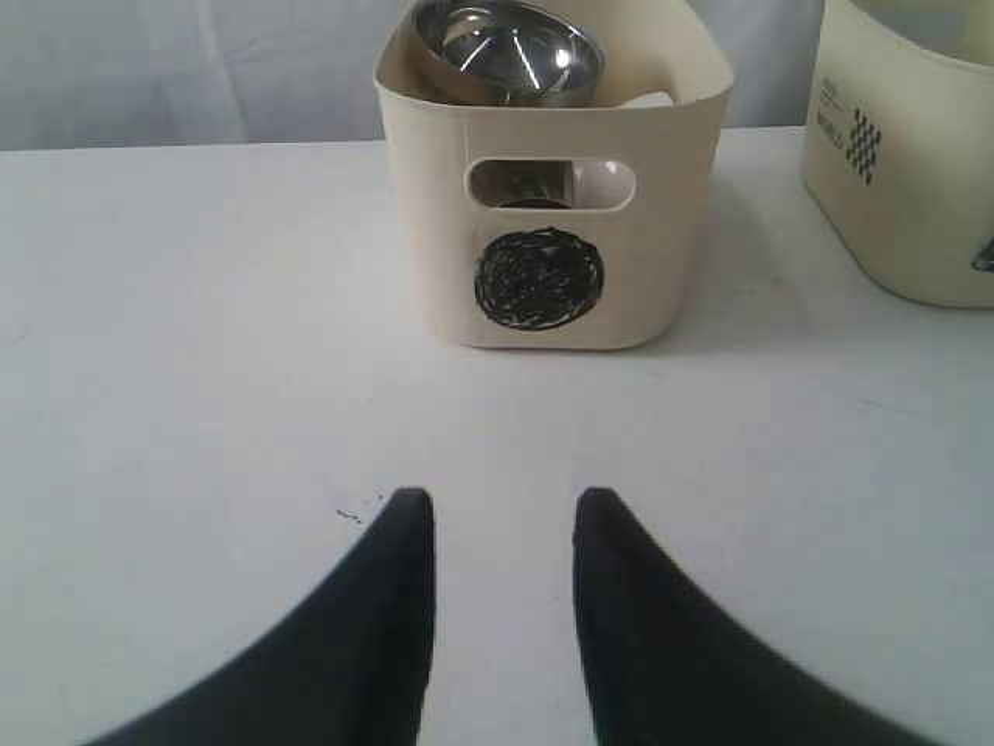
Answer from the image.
[INFO] vertical error from the tool axis to the shiny steel bowl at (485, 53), wrist view: up: 7.0 centimeters
[INFO] the circle-marked bin at (505, 278) along-axis offset from fingertips: 26.4 centimeters
[INFO] the shiny steel bowl depth (from camera): 47.9 centimeters
[INFO] the circle-marked bin at (505, 278) lateral position vs fingertips: right: 0.4 centimeters
[INFO] TCP lateral offset to the shiny steel bowl: left: 0.7 centimeters
